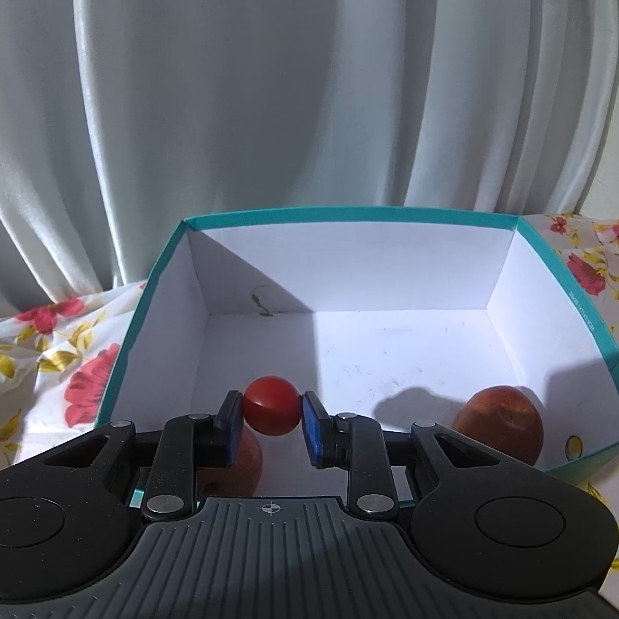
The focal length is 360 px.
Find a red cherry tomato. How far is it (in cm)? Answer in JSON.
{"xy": [269, 400], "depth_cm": 13.8}
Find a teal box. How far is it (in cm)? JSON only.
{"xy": [394, 314], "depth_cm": 31.6}
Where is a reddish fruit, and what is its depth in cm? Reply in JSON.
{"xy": [497, 417], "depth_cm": 17.7}
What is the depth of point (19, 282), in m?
0.350
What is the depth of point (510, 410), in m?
0.177
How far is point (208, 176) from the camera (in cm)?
32.4
